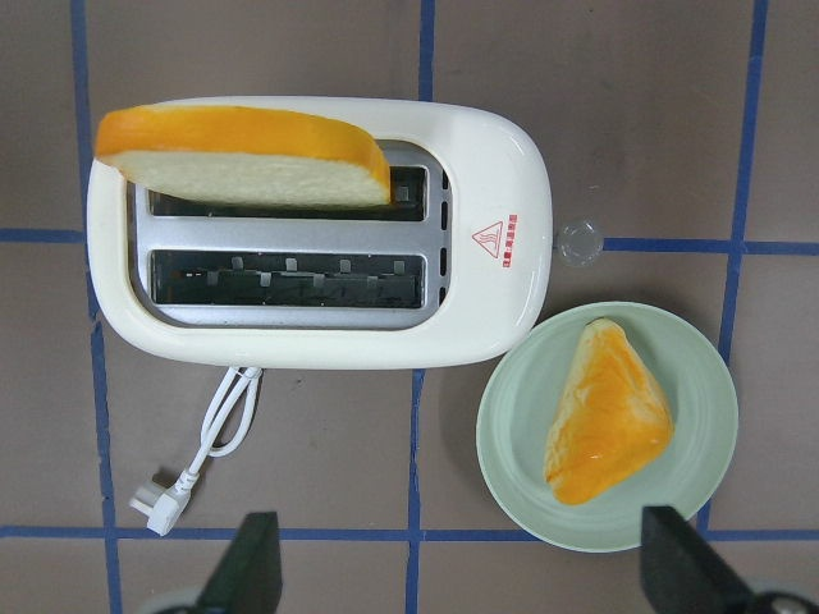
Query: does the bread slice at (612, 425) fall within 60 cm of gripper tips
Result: yep
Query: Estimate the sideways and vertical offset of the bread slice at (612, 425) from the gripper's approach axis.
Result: 12.9 cm right, 5.0 cm down
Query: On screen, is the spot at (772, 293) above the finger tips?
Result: yep
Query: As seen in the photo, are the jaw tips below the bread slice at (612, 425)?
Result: yep
